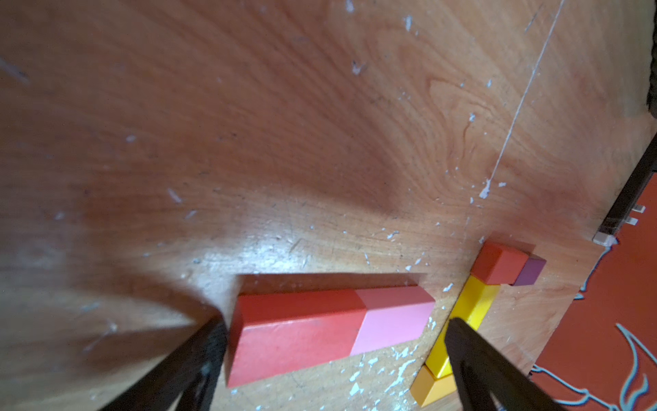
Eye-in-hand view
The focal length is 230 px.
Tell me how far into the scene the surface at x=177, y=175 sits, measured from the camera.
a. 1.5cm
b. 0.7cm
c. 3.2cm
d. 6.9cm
d.
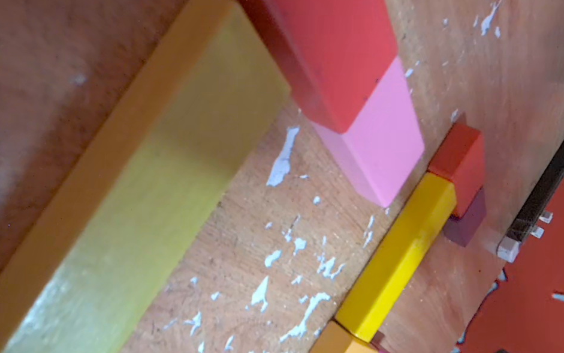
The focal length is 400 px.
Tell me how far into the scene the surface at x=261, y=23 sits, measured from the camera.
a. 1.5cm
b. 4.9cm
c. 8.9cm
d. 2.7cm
c.
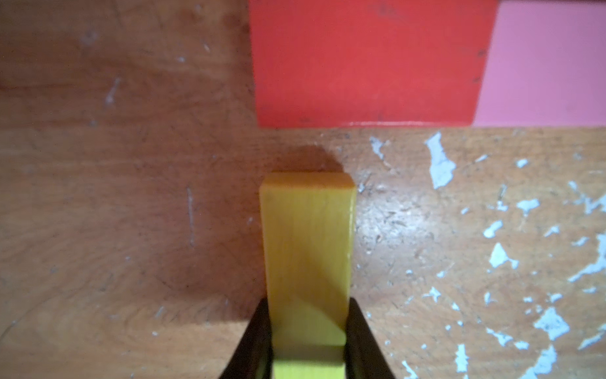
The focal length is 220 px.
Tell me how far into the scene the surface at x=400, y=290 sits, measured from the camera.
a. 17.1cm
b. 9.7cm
b.
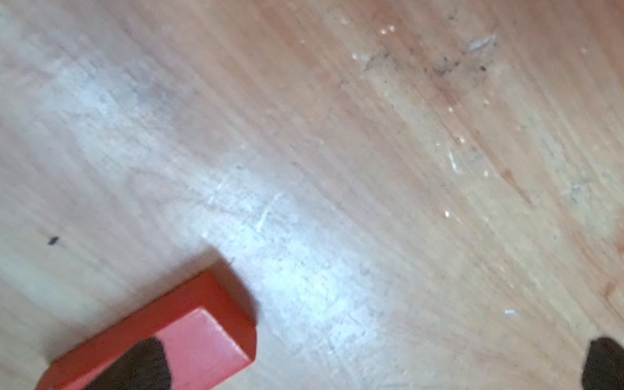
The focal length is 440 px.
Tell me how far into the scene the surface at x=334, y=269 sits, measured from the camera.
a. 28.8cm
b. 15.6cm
b.
